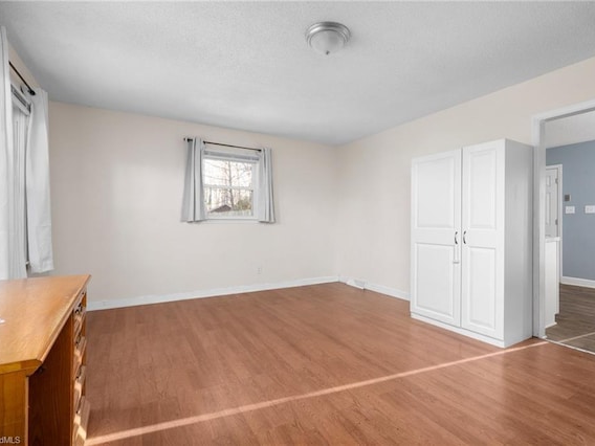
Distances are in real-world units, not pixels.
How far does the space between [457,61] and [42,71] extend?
12.3ft

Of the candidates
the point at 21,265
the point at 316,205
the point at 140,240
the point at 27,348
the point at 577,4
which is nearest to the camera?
the point at 27,348

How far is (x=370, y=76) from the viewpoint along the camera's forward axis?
9.62 feet

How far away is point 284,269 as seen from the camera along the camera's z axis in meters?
5.23

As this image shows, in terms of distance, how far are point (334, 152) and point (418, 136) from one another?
1907 millimetres

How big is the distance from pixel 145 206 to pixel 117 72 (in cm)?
178

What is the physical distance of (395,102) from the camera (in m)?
3.55

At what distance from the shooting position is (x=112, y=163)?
13.3ft

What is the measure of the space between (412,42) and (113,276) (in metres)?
4.19

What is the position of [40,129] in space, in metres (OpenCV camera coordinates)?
(-2.38, -0.87, 2.99)

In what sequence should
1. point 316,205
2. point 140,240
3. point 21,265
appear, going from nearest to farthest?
point 21,265 → point 140,240 → point 316,205

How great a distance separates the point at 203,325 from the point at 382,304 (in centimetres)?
228

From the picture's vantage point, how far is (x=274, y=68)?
111 inches

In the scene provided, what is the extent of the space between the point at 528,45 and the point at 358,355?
2.82m

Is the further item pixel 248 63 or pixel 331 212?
pixel 331 212

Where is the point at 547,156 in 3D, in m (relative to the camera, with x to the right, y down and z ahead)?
(4.70, -1.25, 5.59)

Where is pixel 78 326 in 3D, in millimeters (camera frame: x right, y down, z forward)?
(-1020, 482, 1490)

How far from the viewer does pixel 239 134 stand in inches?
191

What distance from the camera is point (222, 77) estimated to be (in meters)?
3.02

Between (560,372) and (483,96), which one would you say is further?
(483,96)

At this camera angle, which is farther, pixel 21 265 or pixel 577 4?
pixel 21 265

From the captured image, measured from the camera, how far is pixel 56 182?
3.80 m

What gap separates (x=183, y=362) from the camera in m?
2.49
